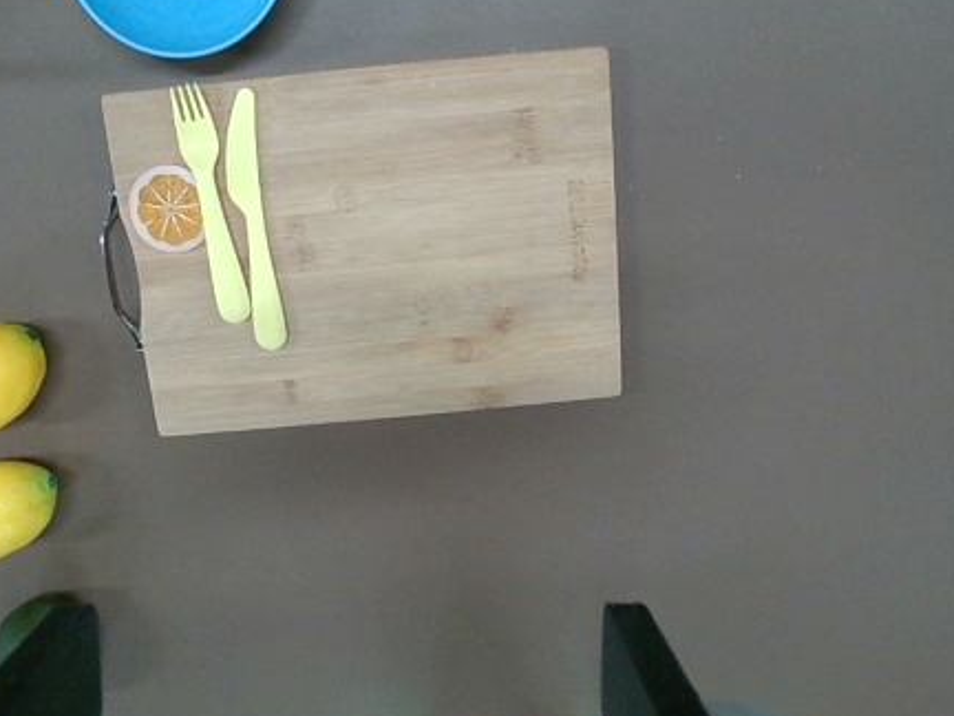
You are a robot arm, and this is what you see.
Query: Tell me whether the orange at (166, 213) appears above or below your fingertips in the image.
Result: In the image, the orange at (166, 213) is above the fingertips.
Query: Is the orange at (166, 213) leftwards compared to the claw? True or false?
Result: true
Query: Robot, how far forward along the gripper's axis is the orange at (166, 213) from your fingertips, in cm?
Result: The orange at (166, 213): 40.9 cm.
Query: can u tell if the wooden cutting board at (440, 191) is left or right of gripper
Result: Hmm, right.
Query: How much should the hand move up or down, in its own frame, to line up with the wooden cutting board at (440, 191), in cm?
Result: It's 9.8 cm up in the gripper's frame.
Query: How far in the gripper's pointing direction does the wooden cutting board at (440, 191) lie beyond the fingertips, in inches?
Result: 16.3 in.
